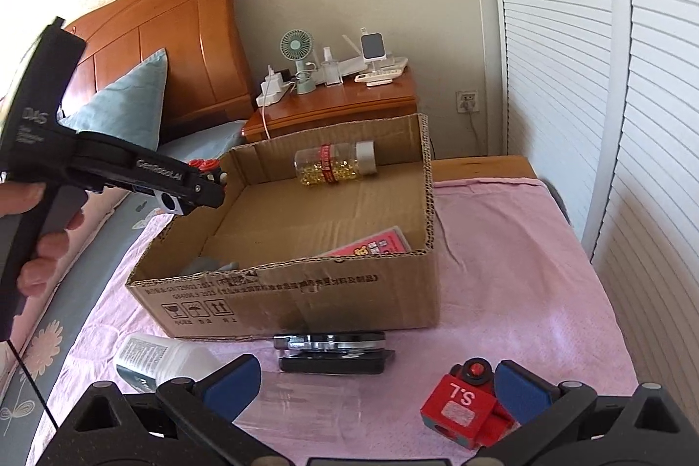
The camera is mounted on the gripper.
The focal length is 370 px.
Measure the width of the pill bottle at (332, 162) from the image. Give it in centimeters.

4.6

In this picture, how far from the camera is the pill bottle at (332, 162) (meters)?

0.399

